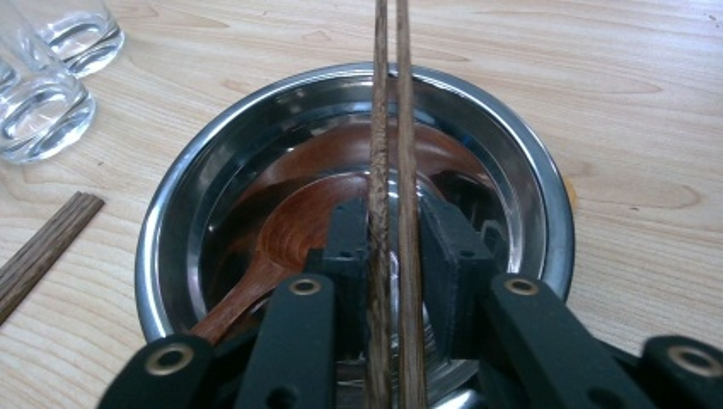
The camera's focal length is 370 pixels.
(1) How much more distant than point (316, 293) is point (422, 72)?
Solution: ~7.0 centimeters.
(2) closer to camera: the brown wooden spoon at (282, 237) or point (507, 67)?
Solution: The brown wooden spoon at (282, 237).
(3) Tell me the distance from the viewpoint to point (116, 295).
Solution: ~16.9 centimeters.
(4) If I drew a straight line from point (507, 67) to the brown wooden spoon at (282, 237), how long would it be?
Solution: ~16.3 centimeters.
